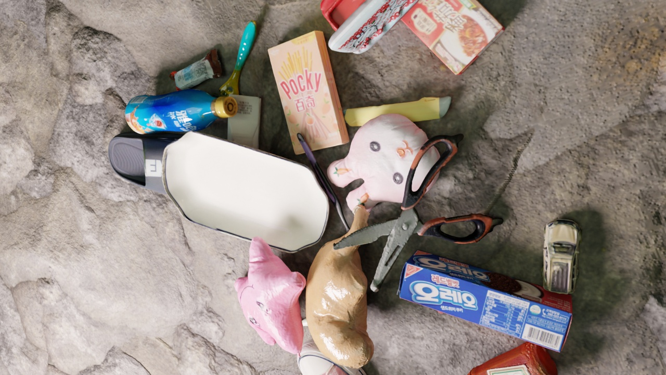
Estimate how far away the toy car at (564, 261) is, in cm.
57.4
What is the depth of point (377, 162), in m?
0.616
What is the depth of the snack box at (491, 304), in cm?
61.6
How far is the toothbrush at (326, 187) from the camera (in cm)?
68.8
